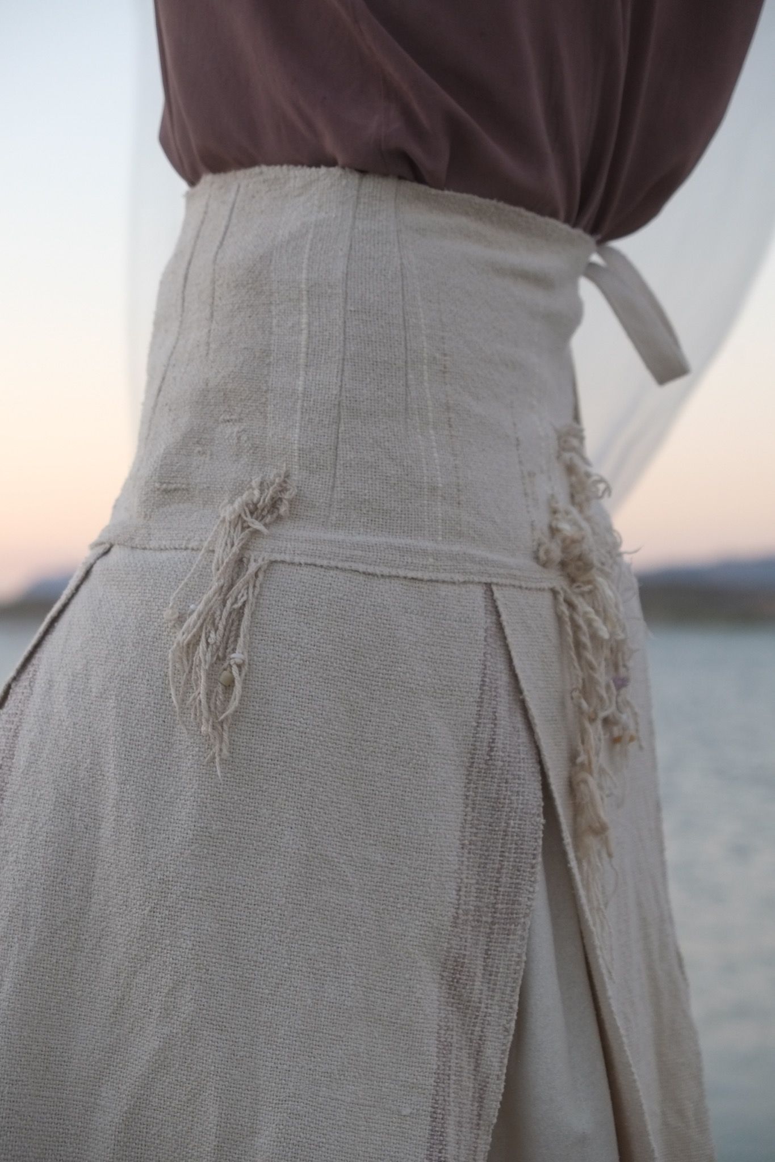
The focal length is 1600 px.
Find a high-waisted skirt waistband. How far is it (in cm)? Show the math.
Pixel: (359, 372)
Edge pixels: (150, 369), (572, 379)
Size in the image = √((572 − 150)² + (379 − 369)²) = 422 px
Physical size ≈ 24.5 cm
Distance = focal length × physical size ÷ size in the image = 1600 × 24.5 ÷ 422 = 92.9 cm
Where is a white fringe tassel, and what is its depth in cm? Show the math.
Pixel: (589, 656)
Edge pixels: (575, 423), (603, 944)
Size in the image = √((603 − 575)² + (944 − 423)²) = 522 px
Physical size ≈ 31.2 cm
Distance = focal length × physical size ÷ size in the image = 1600 × 31.2 ÷ 522 = 95.6 cm
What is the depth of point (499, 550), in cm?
92.5
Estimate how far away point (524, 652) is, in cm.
91.4
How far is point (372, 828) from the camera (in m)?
0.863
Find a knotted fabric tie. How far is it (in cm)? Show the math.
Pixel: (638, 312)
Edge pixels: (597, 245), (678, 377)
Size in the image = √((678 − 597)² + (377 − 245)²) = 155 px
Physical size ≈ 10.6 cm
Distance = focal length × physical size ÷ size in the image = 1600 × 10.6 ÷ 155 = 109.4 cm
